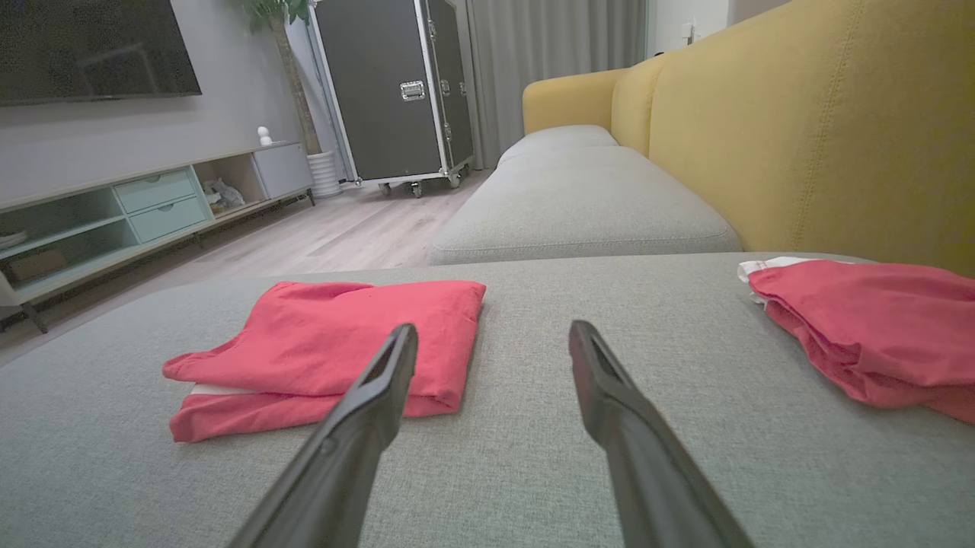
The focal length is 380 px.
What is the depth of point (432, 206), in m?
2.477
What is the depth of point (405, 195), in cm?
291.4
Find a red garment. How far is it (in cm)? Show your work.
Location: (306, 345)
Edges: (163, 370), (474, 335)
Size in the image = √((474 - 163)² + (370 - 335)²) = 313 px
Real size ≈ 22.5 cm
Depth = focal length · real size / size in the image = 380 · 22.5 / 313 = 27.3 cm
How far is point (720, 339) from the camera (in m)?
0.275
